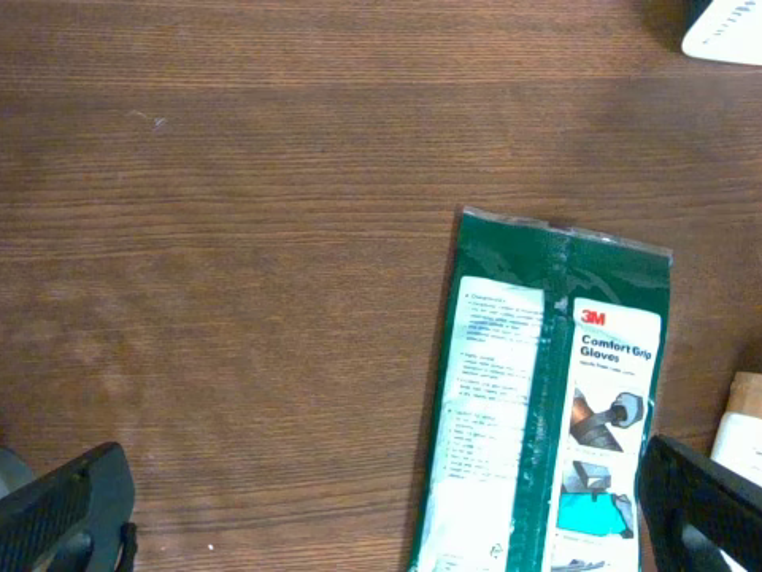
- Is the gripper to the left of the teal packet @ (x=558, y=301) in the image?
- yes
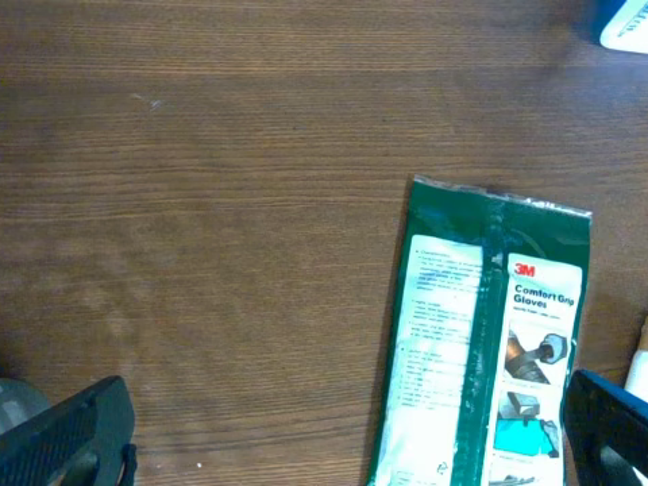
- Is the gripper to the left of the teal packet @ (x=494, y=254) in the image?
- yes
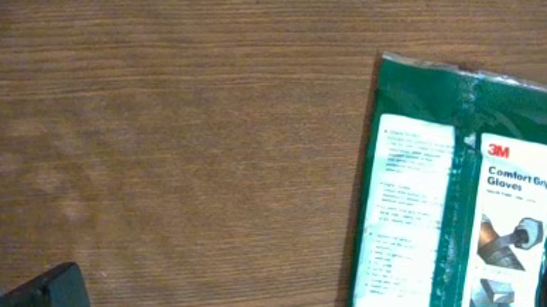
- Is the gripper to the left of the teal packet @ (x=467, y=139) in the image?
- yes
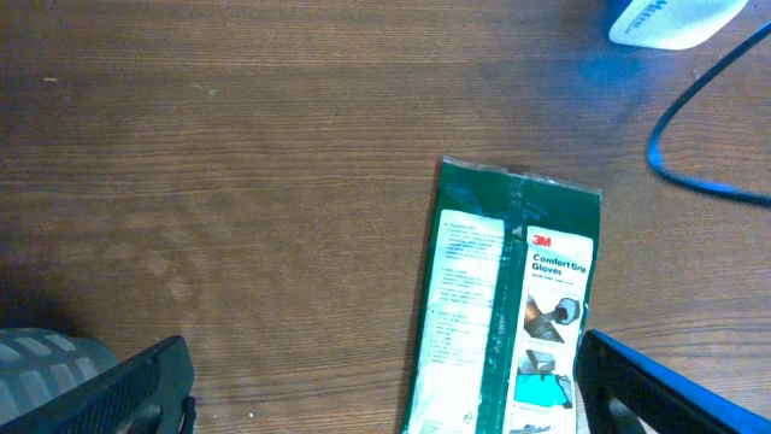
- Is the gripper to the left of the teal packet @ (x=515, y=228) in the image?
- yes
